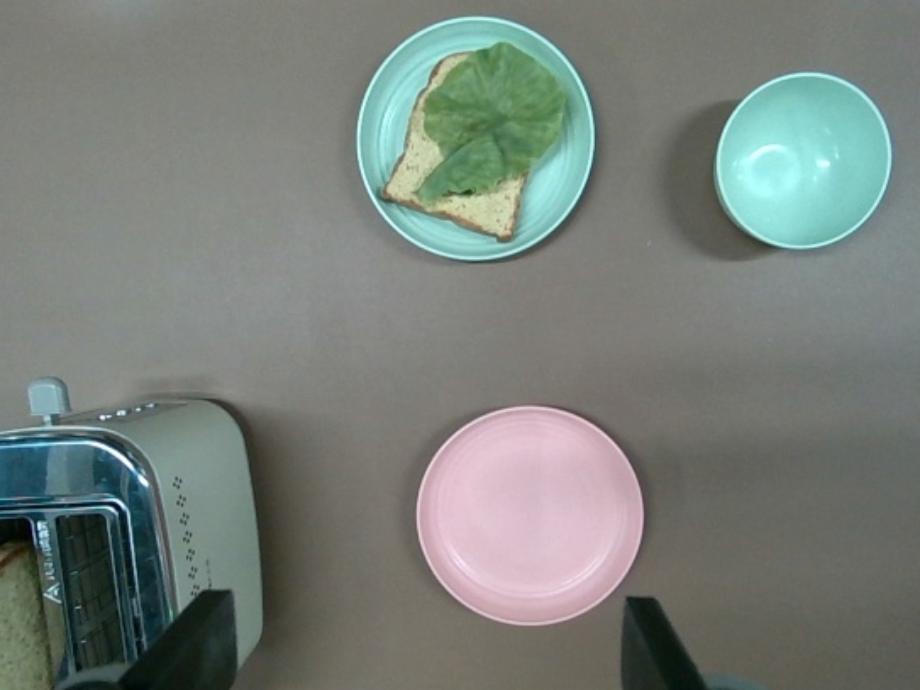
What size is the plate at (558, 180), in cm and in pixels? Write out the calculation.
Physical size ~ 19.8 cm
Opposite edges: (476, 17), (476, 260)
Size in the image = 260 - 17 = 243 px
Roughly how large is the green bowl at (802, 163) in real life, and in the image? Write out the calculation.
Physical size ~ 13.4 cm
Opposite edges: (803, 73), (803, 248)
Size in the image = 248 - 73 = 175 px
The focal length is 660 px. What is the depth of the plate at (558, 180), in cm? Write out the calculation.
Depth = focal length * physical size / size in the image = 660 * 19.8 / 243 = 53.8 cm
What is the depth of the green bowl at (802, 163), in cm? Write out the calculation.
Depth = focal length * physical size / size in the image = 660 * 13.4 / 175 = 50.5 cm
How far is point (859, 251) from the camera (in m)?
0.566
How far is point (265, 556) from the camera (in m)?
0.612
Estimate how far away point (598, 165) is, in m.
0.566
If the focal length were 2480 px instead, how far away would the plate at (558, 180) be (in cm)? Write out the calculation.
Depth = focal length * physical size / size in the image = 2480 * 19.8 / 243 = 202.1 cm
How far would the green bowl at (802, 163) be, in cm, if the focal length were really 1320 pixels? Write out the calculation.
Depth = focal length * physical size / size in the image = 1320 * 13.4 / 175 = 101.1 cm
